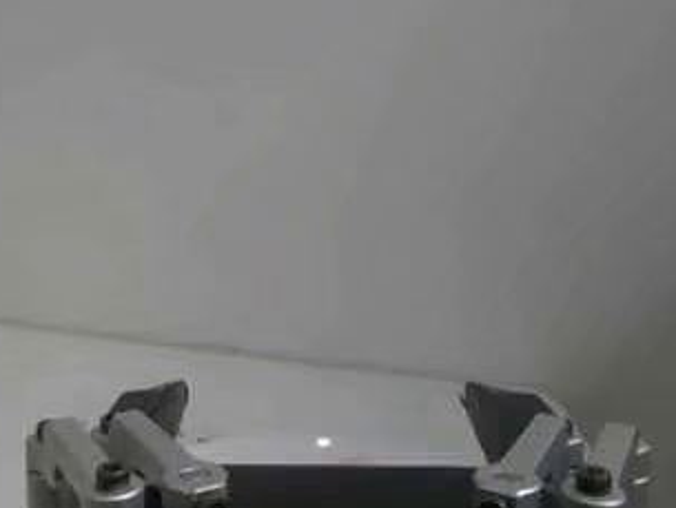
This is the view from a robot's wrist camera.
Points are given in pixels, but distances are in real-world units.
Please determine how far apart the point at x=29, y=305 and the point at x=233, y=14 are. 307 mm
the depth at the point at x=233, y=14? 569 mm
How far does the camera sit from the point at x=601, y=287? 634 mm
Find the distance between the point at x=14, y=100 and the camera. 587 mm
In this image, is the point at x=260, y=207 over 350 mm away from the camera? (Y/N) Y
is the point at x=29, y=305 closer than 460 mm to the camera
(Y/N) N
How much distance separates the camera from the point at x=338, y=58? 578 mm
